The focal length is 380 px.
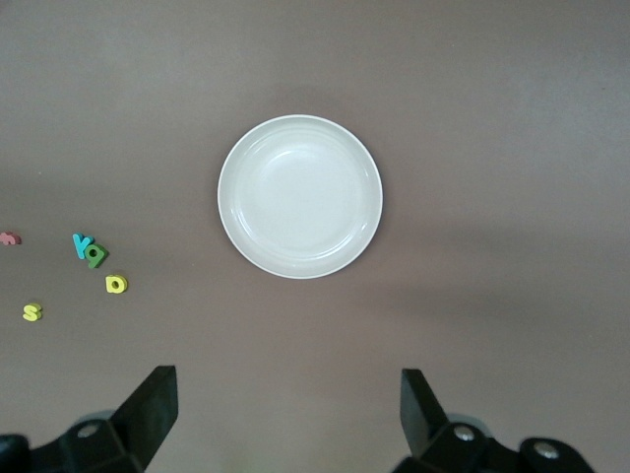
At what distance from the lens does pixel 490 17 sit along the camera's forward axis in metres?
0.419

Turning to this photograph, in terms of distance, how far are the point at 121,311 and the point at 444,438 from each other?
0.538 meters

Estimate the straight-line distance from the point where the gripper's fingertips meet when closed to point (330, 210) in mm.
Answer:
329

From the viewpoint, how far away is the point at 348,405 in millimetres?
557

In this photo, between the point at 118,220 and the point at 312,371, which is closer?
the point at 118,220

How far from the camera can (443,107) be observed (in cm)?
44.6

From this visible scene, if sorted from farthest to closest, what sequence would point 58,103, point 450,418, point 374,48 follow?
point 450,418
point 58,103
point 374,48

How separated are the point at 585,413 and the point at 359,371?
32.6 cm

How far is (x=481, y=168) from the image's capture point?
1.512 feet

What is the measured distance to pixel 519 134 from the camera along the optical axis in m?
0.449

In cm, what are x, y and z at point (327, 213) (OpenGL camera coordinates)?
(1.2, 3.1, -48.0)

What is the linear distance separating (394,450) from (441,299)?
10.09 inches

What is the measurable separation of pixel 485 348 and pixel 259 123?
42.3 centimetres

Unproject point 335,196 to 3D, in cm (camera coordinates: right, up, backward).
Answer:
(2.2, 5.1, -47.3)

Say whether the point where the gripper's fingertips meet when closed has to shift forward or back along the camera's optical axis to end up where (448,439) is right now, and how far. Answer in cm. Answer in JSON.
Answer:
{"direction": "back", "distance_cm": 6.2}

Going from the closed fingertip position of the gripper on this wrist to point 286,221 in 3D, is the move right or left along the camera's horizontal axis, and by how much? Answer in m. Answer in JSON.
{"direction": "left", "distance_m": 0.028}

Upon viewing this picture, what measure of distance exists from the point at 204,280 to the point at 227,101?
9.25 inches

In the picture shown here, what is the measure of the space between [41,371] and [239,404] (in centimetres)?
30.5

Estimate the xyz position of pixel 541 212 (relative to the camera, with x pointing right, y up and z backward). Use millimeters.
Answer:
(279, 32, -471)

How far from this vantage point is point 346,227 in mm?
481

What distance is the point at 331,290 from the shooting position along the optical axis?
0.511 meters

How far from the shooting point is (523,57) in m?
0.428

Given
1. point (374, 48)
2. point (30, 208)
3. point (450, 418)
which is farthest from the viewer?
point (450, 418)

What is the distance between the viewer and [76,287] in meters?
0.531

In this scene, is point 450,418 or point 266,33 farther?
point 450,418

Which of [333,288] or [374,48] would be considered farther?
[333,288]

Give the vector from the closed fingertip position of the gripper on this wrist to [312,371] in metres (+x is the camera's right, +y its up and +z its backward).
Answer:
(0.004, -0.131, -0.382)
